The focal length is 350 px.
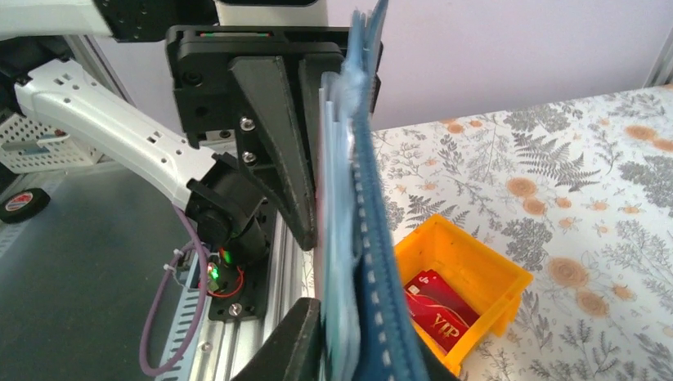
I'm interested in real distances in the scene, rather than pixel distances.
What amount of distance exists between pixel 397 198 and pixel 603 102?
17.24 inches

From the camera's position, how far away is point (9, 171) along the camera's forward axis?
2.433 feet

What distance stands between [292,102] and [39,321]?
538 mm

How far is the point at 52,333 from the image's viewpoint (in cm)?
45.0

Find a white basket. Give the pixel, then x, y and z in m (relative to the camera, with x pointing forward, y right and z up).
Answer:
(34,143), at (0.695, -0.596, 0.093)

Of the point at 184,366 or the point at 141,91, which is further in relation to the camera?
the point at 141,91

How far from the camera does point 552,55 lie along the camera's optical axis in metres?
0.63

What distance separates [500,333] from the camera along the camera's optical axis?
356 mm

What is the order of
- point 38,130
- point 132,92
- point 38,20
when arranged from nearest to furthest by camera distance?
point 38,20, point 132,92, point 38,130

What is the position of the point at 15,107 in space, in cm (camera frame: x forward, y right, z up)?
(36.3, -33.0, 8.5)

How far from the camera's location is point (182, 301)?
17.92 inches

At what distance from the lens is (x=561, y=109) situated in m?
0.63

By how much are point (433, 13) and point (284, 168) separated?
555 millimetres

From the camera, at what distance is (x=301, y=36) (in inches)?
6.49

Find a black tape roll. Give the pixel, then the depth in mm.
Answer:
(22, 204), 636 mm

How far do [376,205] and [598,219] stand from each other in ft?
1.66

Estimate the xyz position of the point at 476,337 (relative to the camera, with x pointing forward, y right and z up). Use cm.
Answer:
(29.3, 11.8, -12.4)

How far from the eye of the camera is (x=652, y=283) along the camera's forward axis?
1.236 ft
